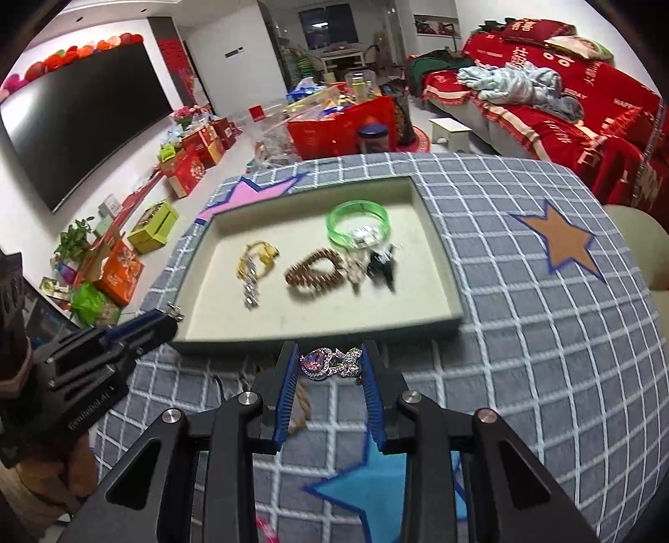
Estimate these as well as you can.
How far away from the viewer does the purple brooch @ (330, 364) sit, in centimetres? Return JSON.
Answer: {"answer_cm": 12.2}
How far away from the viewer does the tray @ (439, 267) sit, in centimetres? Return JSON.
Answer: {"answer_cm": 23.4}
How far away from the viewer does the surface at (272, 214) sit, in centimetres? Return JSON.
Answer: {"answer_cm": 34.2}
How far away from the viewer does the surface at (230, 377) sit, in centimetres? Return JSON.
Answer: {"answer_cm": 22.1}
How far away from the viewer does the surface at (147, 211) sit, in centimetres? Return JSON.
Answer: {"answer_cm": 155.0}
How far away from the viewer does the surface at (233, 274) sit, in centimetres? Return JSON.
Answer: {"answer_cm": 30.3}
